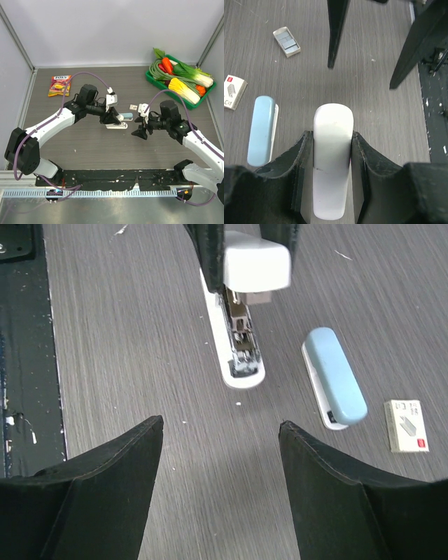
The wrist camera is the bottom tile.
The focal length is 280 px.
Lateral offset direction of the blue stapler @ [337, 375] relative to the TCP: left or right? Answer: Going by the photo, right.
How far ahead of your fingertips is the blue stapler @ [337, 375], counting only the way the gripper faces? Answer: I'd say 10.0 centimetres.
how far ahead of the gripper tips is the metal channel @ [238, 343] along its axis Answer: About 4.9 centimetres.
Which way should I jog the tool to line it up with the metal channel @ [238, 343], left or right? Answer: Right.
